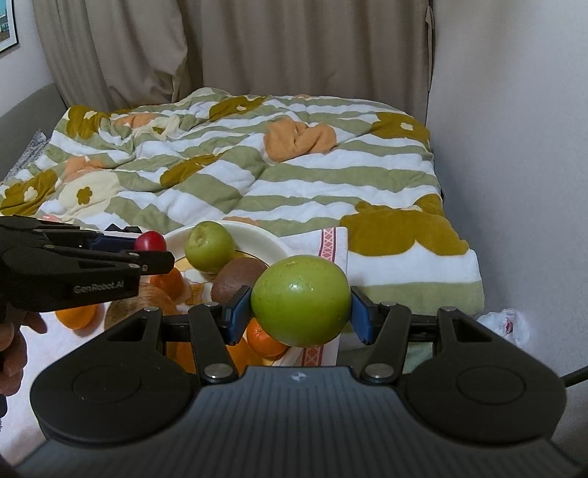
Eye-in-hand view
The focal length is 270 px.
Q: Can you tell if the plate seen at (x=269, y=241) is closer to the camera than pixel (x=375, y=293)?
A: Yes
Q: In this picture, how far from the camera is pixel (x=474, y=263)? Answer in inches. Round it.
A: 14 inches
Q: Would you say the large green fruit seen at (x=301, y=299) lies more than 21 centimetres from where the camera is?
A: No
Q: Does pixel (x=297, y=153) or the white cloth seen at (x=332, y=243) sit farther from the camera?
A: Pixel (x=297, y=153)
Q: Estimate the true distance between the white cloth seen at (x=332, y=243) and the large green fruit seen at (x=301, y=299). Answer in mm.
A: 205 millimetres
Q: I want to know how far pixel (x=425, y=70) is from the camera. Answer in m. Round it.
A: 0.93 metres
